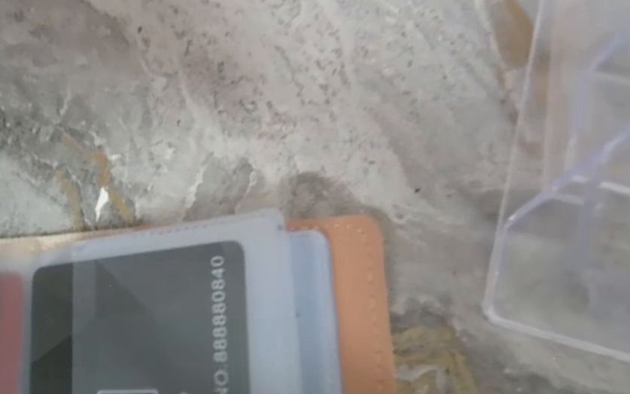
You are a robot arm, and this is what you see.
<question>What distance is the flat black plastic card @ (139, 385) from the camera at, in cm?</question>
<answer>9.7</answer>
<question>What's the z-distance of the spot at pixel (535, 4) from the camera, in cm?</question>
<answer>15.7</answer>
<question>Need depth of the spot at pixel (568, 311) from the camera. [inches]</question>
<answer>5.3</answer>
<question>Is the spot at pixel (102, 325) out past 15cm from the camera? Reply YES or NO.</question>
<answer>NO</answer>
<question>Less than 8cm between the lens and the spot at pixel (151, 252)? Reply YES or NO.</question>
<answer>NO</answer>
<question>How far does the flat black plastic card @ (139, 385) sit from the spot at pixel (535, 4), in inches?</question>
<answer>5.3</answer>
